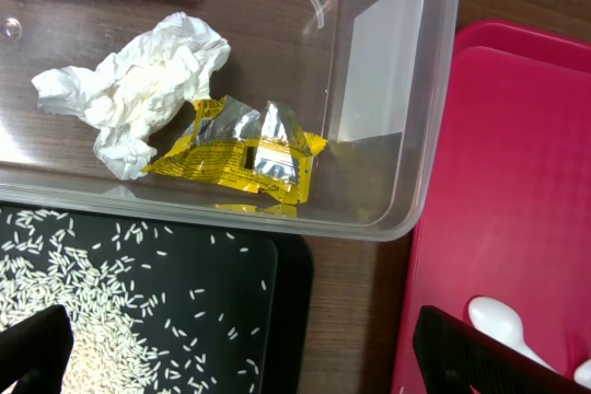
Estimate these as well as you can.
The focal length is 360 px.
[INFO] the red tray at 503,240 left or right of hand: right
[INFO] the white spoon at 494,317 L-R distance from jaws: right: 19.0 cm
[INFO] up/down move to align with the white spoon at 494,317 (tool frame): down: 12.9 cm
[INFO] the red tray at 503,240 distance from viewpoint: 27.8 cm
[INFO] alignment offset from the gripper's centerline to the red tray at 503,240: right: 20.4 cm, then down: 8.0 cm
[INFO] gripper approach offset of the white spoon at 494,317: 13.1 cm
